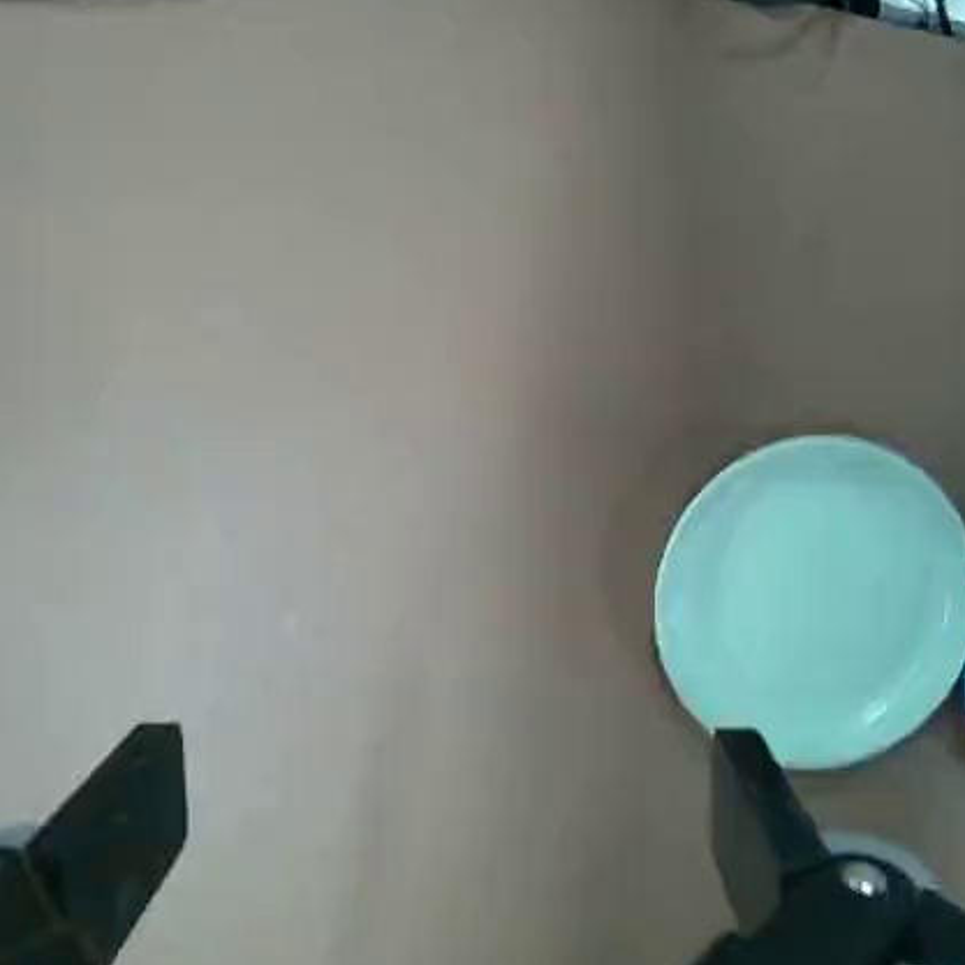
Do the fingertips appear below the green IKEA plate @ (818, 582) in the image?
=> Yes.
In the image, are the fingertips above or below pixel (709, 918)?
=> In the image, the fingertips are above pixel (709, 918).
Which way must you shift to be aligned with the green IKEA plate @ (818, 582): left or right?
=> To center on the green IKEA plate, the arm must translate right.
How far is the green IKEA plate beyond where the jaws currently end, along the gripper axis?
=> In the gripper's forward direction, the gap from the tips to the green IKEA plate measures 39.0 cm.
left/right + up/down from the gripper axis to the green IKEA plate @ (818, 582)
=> To line the gripper up with the green IKEA plate @ (818, 582) in its own frame, it should move 19.6 cm right and 8.0 cm down.
